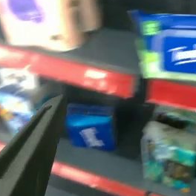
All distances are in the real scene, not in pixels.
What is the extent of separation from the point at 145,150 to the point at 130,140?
0.670ft

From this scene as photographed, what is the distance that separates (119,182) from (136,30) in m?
0.420

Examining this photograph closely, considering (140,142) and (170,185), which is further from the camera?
(140,142)

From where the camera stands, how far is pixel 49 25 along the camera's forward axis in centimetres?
47.4

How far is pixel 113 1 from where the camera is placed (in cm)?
68.9

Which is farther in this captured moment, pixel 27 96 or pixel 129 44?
pixel 27 96

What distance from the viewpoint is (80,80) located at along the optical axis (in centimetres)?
47.1

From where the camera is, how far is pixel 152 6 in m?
0.641

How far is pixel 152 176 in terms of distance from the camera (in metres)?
0.669

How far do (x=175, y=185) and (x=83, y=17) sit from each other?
0.483 m

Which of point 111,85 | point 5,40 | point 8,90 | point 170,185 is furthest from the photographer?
point 8,90

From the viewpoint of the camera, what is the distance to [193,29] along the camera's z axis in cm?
36.4

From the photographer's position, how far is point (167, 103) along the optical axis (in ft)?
1.337

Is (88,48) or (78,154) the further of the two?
(78,154)

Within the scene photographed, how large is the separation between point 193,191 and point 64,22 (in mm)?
539

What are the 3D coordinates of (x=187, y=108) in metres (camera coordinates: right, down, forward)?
(0.149, 0.016, 0.393)

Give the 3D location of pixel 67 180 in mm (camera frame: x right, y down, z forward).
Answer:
(-136, 372, 1135)

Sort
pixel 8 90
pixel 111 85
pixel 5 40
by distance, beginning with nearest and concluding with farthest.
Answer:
pixel 111 85
pixel 5 40
pixel 8 90

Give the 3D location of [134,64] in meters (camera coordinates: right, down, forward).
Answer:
(0.066, -0.060, 0.439)

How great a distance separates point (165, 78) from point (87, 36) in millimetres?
214

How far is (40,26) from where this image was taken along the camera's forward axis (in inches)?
19.01

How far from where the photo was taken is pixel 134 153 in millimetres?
770

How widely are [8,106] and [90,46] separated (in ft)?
1.315
